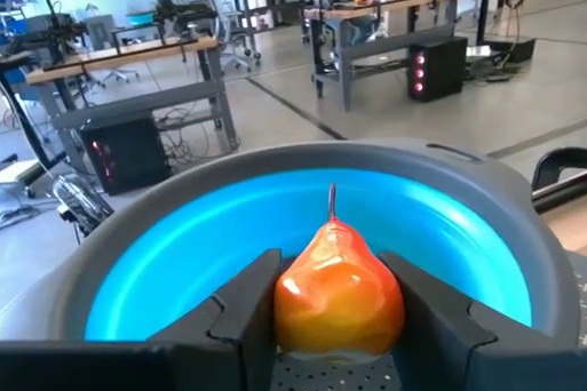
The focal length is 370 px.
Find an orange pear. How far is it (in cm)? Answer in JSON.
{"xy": [339, 290], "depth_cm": 8.3}
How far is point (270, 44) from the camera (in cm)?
575.2
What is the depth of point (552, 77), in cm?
372.1
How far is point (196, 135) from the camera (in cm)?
331.0
